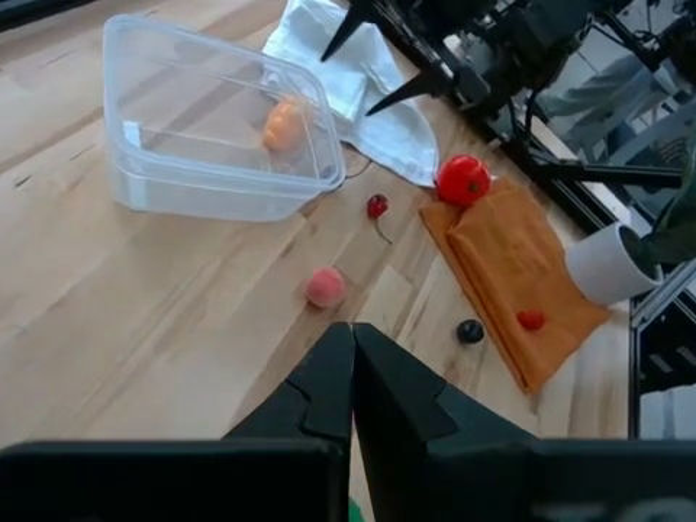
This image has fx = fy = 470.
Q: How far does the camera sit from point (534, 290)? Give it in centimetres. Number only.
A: 58.1
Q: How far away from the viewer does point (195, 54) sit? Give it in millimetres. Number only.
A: 347
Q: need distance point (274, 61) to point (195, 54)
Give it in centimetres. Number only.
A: 6.1
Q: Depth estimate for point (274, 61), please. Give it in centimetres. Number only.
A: 36.8
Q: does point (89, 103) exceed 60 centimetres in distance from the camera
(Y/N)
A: N
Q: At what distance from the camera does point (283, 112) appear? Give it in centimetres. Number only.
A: 40.9
